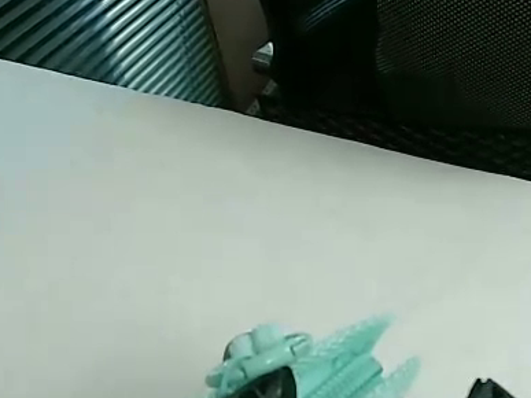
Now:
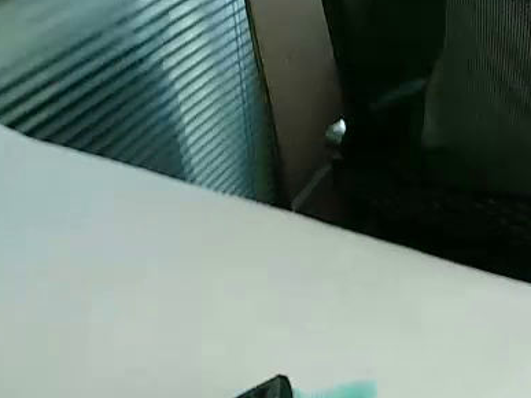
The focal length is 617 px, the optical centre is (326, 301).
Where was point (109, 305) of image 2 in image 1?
out of view
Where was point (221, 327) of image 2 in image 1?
[133, 161]
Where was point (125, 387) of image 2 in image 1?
[9, 247]
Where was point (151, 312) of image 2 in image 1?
[37, 146]
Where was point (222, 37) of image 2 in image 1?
out of view
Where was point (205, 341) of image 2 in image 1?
[112, 180]
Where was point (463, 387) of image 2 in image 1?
[451, 221]
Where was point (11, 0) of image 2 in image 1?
out of view
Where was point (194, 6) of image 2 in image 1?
out of view
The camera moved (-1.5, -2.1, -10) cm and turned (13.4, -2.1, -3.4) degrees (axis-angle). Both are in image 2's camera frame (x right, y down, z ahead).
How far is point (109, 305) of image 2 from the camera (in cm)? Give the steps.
Match in image 1: out of view, so can't triangulate
Depth ≈ 47.9 cm
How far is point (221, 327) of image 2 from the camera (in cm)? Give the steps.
Match in image 1: (133, 161)
Lens distortion: small
Without the rotation = (133, 161) rotated by (-13.4, 2.1, 3.4) degrees = (166, 298)
Parallax in x = 166 - 221 = -55 px
Pixels from centre = 166 - 326 = -160 px
Depth = (focal length · move right - pixels from centre · move ahead) / parallax = (617 · (-1.5) - (-160) · (-10)) / (-55) = (-925.5 - 1600) / (-55) = -2525.5 / (-55) = 45.9 cm
